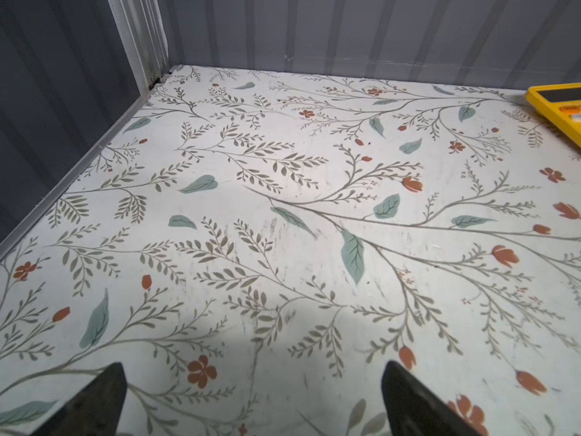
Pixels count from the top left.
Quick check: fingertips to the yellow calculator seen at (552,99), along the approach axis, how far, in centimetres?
About 20.9 centimetres.
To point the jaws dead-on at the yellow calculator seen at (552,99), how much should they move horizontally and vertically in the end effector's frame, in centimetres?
Right: 29.1 centimetres and up: 8.2 centimetres.
